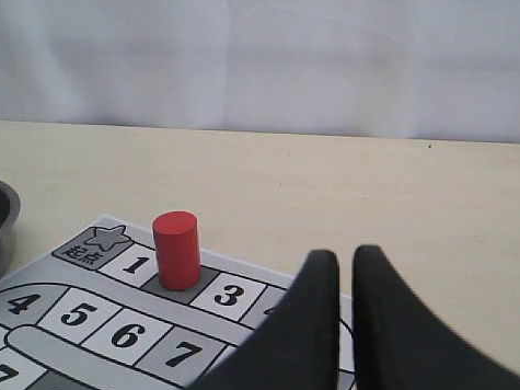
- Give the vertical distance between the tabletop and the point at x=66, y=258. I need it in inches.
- 0.0 inches
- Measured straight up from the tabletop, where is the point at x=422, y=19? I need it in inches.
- 6.2 inches
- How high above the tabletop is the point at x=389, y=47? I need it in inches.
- 4.8 inches
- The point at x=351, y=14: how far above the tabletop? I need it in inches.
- 6.3 inches
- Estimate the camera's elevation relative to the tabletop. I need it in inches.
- 11.6 inches
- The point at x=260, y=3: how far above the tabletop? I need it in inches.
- 6.6 inches
